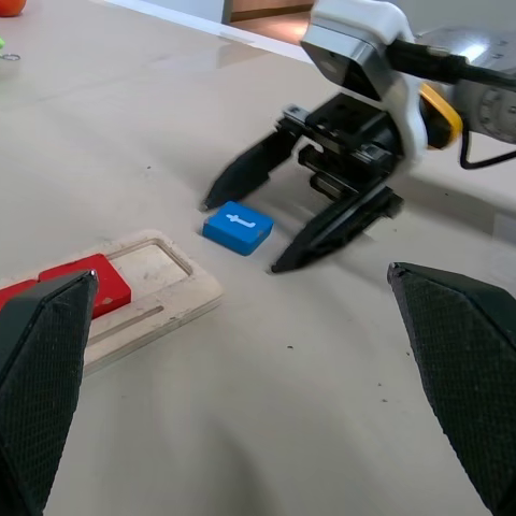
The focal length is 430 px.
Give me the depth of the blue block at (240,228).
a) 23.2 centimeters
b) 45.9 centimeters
a)
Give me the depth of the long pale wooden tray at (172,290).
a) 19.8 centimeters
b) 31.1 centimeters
a)
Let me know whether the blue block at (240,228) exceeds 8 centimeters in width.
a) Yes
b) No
b)
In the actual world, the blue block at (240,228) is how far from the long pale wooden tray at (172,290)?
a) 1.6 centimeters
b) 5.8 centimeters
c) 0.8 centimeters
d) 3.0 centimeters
b)
